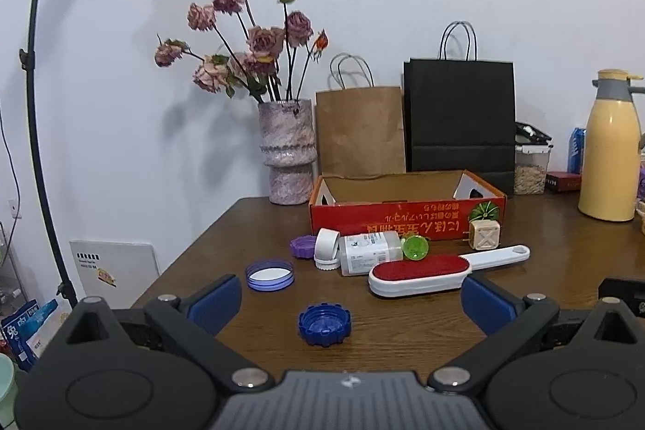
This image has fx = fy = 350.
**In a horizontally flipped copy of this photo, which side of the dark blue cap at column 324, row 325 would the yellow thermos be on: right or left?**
left

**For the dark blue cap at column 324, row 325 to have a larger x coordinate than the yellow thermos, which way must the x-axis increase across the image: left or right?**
left

